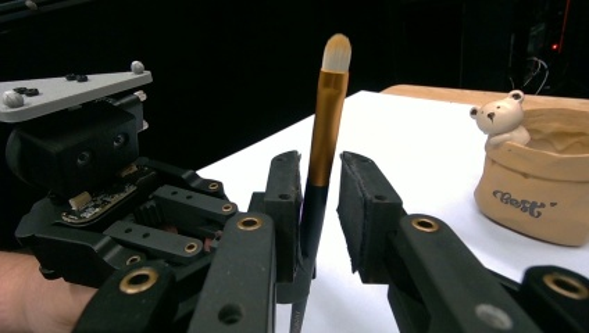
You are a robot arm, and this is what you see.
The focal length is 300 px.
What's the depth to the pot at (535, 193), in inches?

8.0 inches

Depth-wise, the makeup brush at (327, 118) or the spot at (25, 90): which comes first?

the makeup brush at (327, 118)

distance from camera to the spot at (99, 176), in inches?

5.8 inches

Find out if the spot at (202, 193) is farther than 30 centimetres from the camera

nope

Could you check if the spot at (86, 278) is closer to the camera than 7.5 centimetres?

nope

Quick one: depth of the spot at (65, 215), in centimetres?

13.5 centimetres

